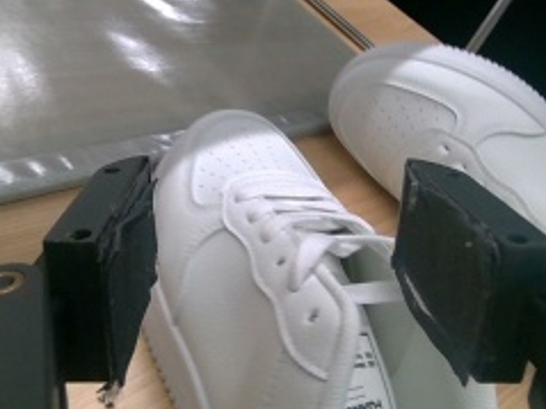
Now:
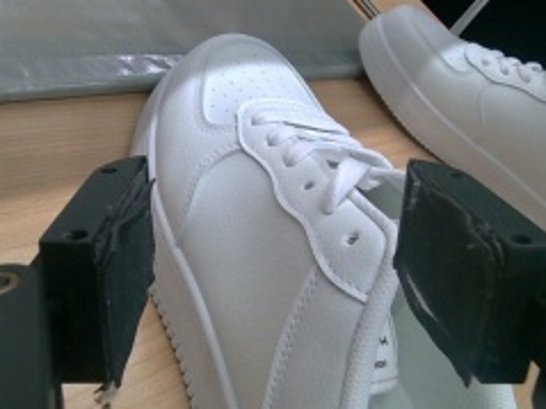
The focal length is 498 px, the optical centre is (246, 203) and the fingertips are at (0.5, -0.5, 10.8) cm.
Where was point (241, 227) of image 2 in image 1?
[224, 305]
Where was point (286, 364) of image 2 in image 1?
out of view
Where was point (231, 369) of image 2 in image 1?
out of view
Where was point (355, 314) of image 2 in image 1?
[316, 391]
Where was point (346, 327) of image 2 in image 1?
[309, 405]
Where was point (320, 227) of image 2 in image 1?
[287, 305]
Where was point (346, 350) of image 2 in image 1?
out of view
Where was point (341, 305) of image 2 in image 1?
[304, 383]
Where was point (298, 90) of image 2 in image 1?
[286, 156]
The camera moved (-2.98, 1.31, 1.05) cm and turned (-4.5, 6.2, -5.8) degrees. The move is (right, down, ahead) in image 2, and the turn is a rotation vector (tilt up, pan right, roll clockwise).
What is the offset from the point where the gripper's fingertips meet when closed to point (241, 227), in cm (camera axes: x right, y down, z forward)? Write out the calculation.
In image 1: (224, 305)
Lens distortion: small
With the camera's turn undone = (224, 305) rotated by (4.5, -6.2, 5.8) degrees = (162, 260)
Parallax in x = 162 - 241 = -79 px
Pixels from centre = 162 - 246 = -84 px
Depth = (focal length * move right - pixels from centre * move ahead) / parallax = (498 * (-2.98) - (-84) * 1.05) / (-79) = (-1484.04 - (-88.2)) / (-79) = -1395.84 / (-79) = 17.7 cm
Right of the camera = (x - centre x) * depth / focal length = (241 - 246) * 17.7 / 498 = -0.2 cm
Down from the camera = (y - centre y) * depth / focal length = (227 - 203) * 17.7 / 498 = 0.9 cm
Offset = (right, down, depth) - fingertips = (-0.2, 0.9, 17.7) - (0.5, -0.5, 10.8) = (-0.7, 1.4, 6.9) cm
Would closing now pinch that exact spot? no
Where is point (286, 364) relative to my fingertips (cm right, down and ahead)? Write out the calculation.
In image 1: out of view, so can't triangulate
Estimated depth ~ 14.3 cm
Right of the camera = (x - centre x) * depth / focal length = (286 - 246) * 14.3 / 498 = 1.1 cm
Down from the camera = (y - centre y) * depth / focal length = (364 - 203) * 14.3 / 498 = 4.6 cm
Offset = (right, down, depth) - fingertips = (1.1, 4.6, 14.3) - (0.5, -0.5, 10.8) = (0.6, 5.1, 3.5) cm
Would closing now pinch that exact spot? no
